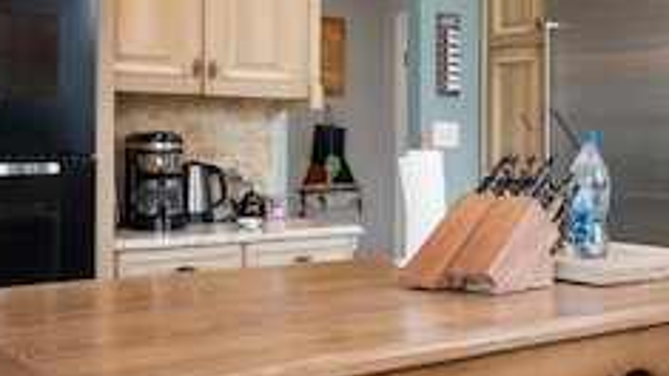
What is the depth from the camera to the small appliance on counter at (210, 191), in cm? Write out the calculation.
Edge pixels: (204, 161), (204, 223)
Actual size across the view ≈ 24.1 cm
Size in the image = 223 - 161 = 62 px
Focal length ≈ 950 px
Distance = focal length · actual size / size in the image = 950 · 24.1 / 62 = 369.3 cm
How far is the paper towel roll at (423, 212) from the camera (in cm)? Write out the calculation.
Edge pixels: (408, 150), (413, 256)
Actual size across the view ≈ 25.4 cm
Size in the image = √((413 - 408)² + (256 - 150)²) = 106 px
Distance = focal length · actual size / size in the image = 950 · 25.4 / 106 = 227.6 cm
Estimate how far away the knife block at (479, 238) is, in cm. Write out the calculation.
Edge pixels: (399, 272), (553, 281)
Actual size across the view ≈ 31.9 cm
Size in the image = √((553 - 399)² + (281 - 272)²) = 154 px
Distance = focal length · actual size / size in the image = 950 · 31.9 / 154 = 196.8 cm
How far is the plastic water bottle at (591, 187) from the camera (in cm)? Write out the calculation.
Edge pixels: (593, 130), (585, 258)
Actual size across the view ≈ 29.9 cm
Size in the image = √((593 - 585)² + (258 - 130)²) = 128 px
Distance = focal length · actual size / size in the image = 950 · 29.9 / 128 = 221.9 cm
